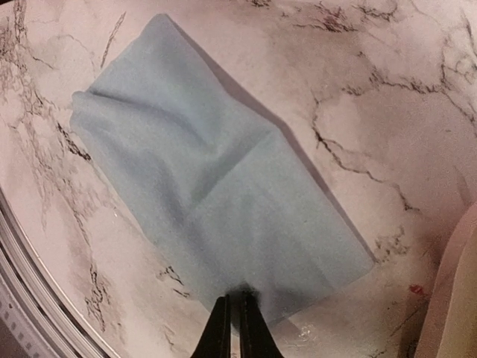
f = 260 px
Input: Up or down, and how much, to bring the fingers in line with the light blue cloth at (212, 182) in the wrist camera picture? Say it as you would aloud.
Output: Up: five centimetres.
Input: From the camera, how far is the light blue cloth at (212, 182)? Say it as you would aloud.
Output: Nine centimetres.
